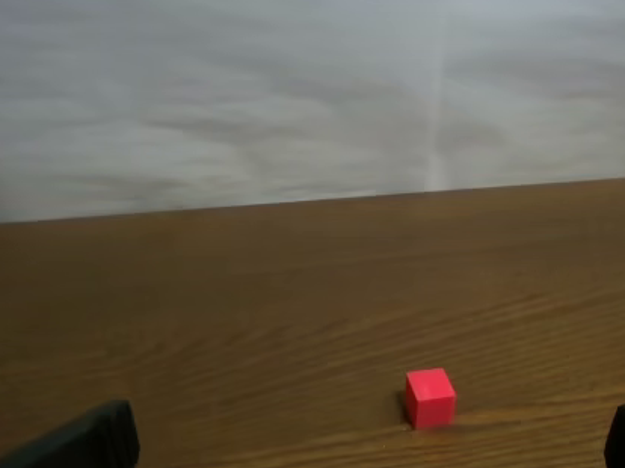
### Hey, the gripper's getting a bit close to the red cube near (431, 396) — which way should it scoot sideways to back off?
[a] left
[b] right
[a] left

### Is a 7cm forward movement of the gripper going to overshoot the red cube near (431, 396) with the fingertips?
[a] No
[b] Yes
[a] No

